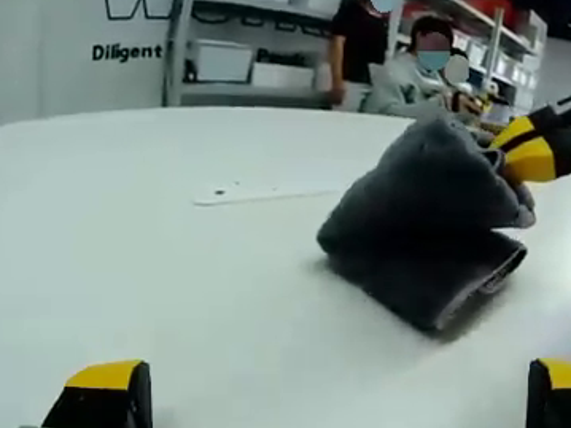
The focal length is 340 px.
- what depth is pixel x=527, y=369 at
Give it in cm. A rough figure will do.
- Approximately 15 cm.
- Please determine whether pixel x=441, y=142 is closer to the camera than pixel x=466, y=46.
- Yep.
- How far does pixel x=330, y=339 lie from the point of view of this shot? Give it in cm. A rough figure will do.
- Approximately 18 cm.
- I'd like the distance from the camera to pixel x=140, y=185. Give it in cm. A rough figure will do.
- Approximately 36 cm.
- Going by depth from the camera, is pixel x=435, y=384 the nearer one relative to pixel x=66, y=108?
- Yep.
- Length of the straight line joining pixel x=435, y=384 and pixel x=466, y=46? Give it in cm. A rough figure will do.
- Approximately 368 cm.
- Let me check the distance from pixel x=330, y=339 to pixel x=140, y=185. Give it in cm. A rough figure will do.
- Approximately 28 cm.
